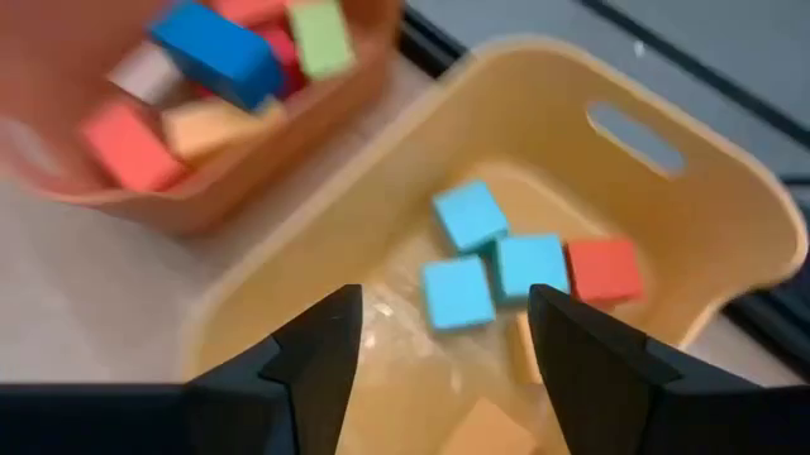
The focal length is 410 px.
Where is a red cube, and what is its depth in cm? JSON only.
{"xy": [603, 269], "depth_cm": 18.8}
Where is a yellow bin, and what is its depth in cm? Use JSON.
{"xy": [709, 190], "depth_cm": 16.5}
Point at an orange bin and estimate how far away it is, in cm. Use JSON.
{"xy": [190, 114], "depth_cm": 22.4}
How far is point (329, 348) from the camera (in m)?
0.077
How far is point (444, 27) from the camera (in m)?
0.266
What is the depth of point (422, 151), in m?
0.182
